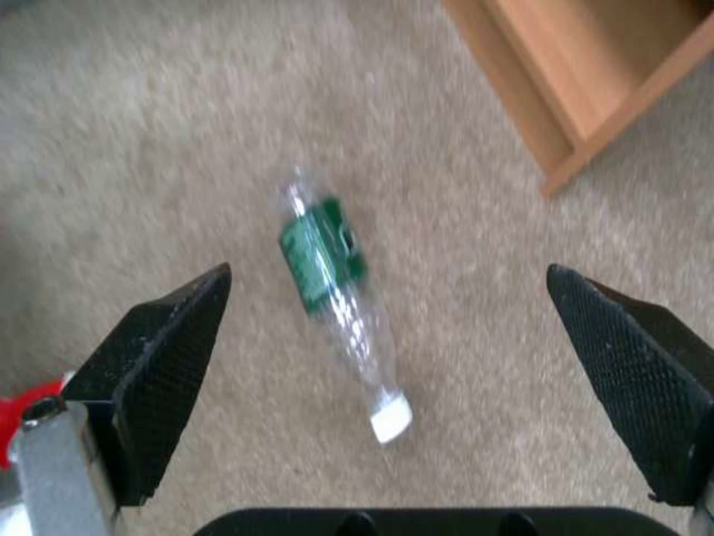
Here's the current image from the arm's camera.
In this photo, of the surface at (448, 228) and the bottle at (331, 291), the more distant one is the surface at (448, 228).
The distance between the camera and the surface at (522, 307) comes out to 344 mm.
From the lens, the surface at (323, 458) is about 298 mm away.
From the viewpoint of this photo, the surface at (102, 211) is 314 mm away.
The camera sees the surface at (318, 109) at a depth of 355 mm.
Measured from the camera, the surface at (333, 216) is 278 mm away.
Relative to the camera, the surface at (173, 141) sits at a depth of 333 mm.
